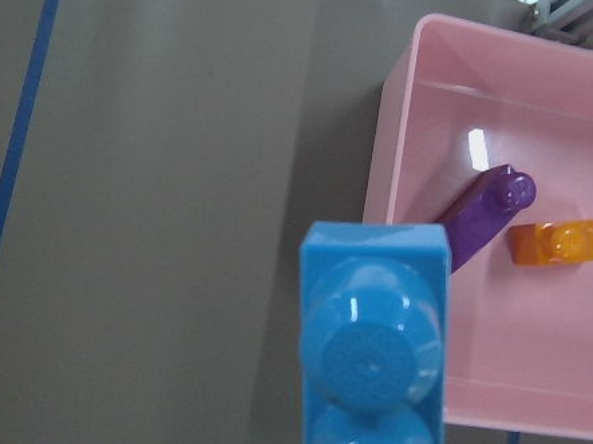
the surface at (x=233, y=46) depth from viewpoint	467 mm
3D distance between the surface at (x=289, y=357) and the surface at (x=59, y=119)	236 mm
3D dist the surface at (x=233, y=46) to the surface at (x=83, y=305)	216 mm
